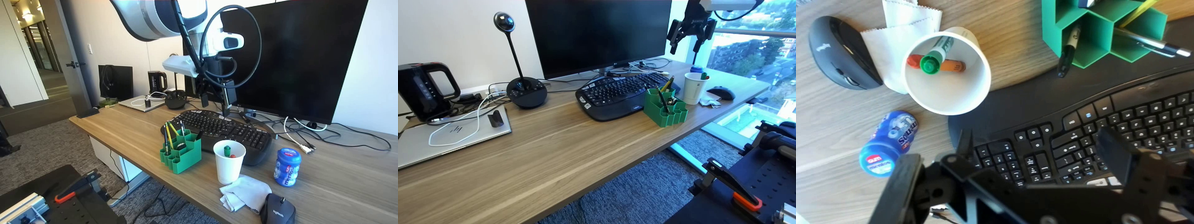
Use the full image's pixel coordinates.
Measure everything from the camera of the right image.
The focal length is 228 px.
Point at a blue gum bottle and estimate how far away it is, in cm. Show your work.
Pixel: (889, 141)
Endpoints: (868, 173), (910, 114)
Size in pixels = √((910 - 868)² + (173 - 114)²) = 72 px
Real size ≈ 10.4 cm
Depth = focal length × real size / size in pixels = 228 × 10.4 / 72 = 32.9 cm
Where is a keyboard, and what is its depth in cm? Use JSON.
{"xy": [1076, 122], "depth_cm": 33.9}
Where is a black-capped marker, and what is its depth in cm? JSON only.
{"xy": [1069, 51], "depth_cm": 23.5}
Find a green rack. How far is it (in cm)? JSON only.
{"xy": [1094, 43], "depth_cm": 26.8}
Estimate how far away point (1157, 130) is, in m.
0.343
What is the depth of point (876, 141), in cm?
29.9
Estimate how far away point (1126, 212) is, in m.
0.072
